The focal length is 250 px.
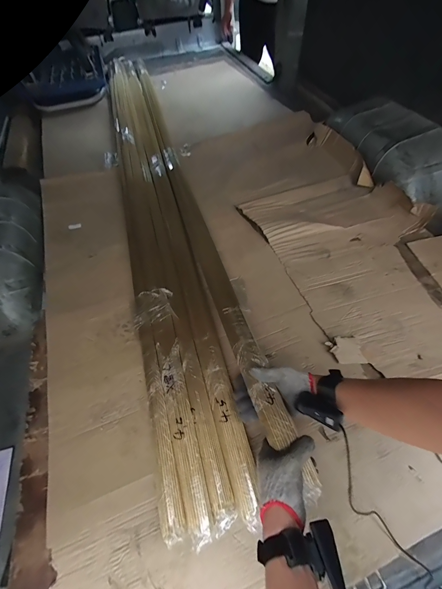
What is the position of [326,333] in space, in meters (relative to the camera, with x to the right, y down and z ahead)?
(0.268, 0.099, 0.643)

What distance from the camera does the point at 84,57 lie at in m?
1.471

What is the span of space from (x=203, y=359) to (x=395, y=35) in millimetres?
1323

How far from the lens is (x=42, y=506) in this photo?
0.480 metres

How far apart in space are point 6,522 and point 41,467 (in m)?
0.093

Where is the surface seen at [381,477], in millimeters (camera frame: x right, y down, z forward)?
(307, 351, 486)

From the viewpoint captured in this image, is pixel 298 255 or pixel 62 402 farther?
pixel 298 255

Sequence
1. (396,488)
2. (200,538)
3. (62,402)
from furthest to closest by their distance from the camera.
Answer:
(62,402), (396,488), (200,538)

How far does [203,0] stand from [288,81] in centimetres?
128.9

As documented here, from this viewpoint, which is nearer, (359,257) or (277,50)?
(359,257)

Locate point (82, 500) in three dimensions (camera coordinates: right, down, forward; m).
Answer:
(-0.260, 0.389, 0.477)

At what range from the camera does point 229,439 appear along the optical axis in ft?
1.650

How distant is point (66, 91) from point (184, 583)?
7.324 ft

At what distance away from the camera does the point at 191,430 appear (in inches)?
19.85

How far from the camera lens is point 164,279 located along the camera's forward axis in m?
0.709

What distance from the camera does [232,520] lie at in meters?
0.437

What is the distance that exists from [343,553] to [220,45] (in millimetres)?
2954

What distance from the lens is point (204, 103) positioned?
59.22 inches

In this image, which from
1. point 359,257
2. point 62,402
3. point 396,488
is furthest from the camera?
point 359,257

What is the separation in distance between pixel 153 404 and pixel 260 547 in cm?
29.9

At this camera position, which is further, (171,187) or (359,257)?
(171,187)

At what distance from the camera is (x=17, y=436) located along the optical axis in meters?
0.557

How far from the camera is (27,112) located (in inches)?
55.99
